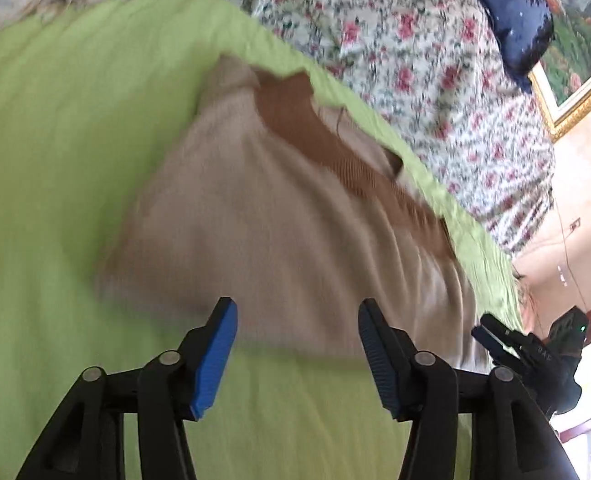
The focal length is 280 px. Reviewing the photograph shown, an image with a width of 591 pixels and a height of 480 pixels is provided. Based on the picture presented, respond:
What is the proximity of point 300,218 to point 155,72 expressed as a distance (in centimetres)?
19.1

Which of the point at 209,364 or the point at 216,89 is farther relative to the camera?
the point at 216,89

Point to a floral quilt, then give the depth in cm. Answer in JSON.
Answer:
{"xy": [394, 17], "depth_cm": 34.0}

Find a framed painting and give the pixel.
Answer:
(585, 30)

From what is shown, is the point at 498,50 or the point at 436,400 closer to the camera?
the point at 436,400

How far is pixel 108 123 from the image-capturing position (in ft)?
0.503

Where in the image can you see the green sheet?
[30,152]

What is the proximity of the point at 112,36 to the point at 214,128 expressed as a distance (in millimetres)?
174

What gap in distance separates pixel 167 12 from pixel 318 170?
11.08 inches

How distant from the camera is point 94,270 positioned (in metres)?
0.114

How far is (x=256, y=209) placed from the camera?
181 millimetres

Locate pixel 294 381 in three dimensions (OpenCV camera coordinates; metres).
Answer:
(-0.001, 0.085, 0.153)

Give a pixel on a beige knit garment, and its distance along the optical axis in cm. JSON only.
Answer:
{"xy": [284, 217], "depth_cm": 19.8}

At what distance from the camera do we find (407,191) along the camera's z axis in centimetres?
41.6

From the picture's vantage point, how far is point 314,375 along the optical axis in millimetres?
165

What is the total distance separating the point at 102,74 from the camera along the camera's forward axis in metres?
0.163

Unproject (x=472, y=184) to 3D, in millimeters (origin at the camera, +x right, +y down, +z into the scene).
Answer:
(486, -150, 652)

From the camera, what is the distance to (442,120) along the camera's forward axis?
1.630 feet

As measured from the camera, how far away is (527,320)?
132.4cm

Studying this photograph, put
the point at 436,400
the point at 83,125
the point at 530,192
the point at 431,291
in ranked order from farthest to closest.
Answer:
the point at 530,192 > the point at 431,291 > the point at 83,125 > the point at 436,400

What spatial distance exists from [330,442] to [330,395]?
1.30 inches
